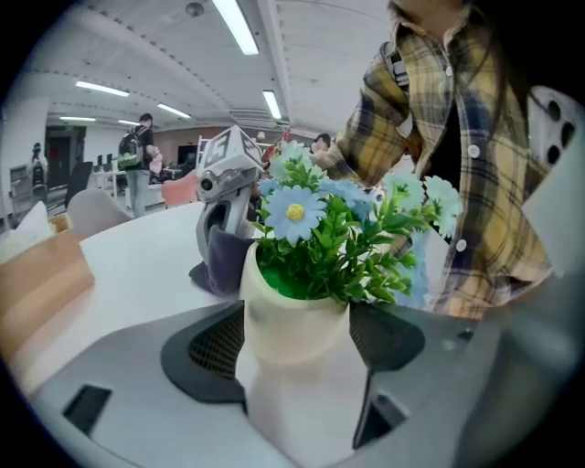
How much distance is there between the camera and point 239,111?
9.999 ft

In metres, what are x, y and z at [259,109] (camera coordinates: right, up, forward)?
(-1.006, 3.433, 2.959)

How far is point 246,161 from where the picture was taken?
0.163 meters

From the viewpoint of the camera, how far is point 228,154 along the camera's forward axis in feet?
0.507

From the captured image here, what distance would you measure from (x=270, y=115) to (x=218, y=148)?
177.31 inches

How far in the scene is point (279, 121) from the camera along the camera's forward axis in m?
3.405

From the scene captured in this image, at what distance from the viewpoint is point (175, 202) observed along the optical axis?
6.427 ft

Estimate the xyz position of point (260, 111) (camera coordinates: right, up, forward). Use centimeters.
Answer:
(-97.8, 343.4, 306.9)

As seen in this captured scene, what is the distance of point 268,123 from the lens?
3548mm

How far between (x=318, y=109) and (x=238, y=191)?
396.6 centimetres

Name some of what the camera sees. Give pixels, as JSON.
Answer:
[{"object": "cream flower pot", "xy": [292, 311]}]

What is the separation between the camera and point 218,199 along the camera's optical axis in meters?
0.179

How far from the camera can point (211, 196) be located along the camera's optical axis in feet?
0.583

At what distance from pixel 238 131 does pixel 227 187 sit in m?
0.084

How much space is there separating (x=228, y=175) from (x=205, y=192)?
0.145 ft
